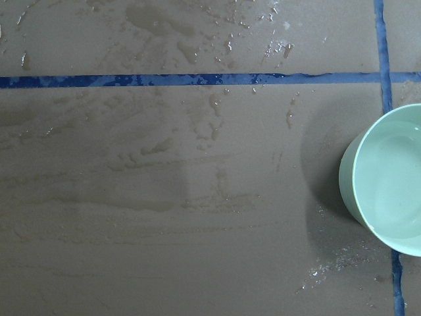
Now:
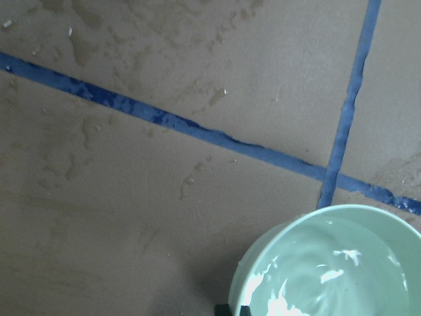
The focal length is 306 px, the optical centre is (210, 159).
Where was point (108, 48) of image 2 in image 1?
[205, 46]
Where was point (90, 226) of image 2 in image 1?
[239, 164]
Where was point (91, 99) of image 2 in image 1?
[208, 83]
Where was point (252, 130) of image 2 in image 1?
[319, 64]
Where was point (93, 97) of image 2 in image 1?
[208, 82]
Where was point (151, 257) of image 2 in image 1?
[284, 171]
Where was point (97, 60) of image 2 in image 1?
[201, 56]
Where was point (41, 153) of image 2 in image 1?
[191, 129]
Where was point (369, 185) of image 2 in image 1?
[414, 73]
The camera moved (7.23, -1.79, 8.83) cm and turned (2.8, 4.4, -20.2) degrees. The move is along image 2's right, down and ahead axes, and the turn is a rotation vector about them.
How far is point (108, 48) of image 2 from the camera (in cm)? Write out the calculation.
Same point in image 1: (205, 46)
Lens distortion: small
Corrected for the turn = (205, 46) rotated by (-2.8, -4.4, 20.2) degrees = (218, 64)
Parallax in x = 218 − 108 = 110 px
Pixels from centre = 218 − 210 = 8 px
Depth = (focal length × move right − pixels from centre × move ahead) ÷ parallax = (306 × 7.23 − 8 × 8.83) ÷ 110 = (2212.38 − 70.64) ÷ 110 = 2141.74 ÷ 110 = 19.5 cm
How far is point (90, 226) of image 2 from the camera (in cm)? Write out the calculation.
Same point in image 1: (239, 164)
Lens distortion: small
Corrected for the turn = (239, 164) rotated by (-2.8, -4.4, 20.2) degrees = (210, 184)
Parallax in x = 210 − 90 = 120 px
Pixels from centre = 210 − 210 = 0 px
Depth = (focal length × move right − pixels from centre × move ahead) ÷ parallax = (306 × 7.23 − 0 × 8.83) ÷ 120 = (2212.38 − 0) ÷ 120 = 2212.38 ÷ 120 = 18.4 cm
